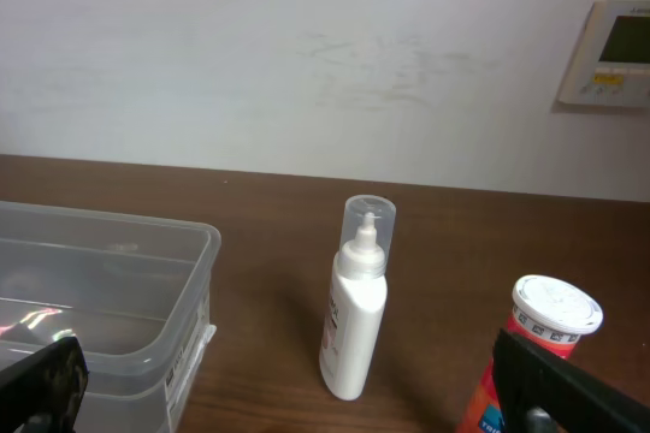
Prompt: Which way should the gripper drift, left or right, to bump into the white cap at (x=556, y=304)? Format: JSON
Response: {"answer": "right"}

Prompt: If this photo were flipped vertically, which side would the white cap at (x=556, y=304) be on, left or right? Format: JSON
Response: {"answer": "right"}

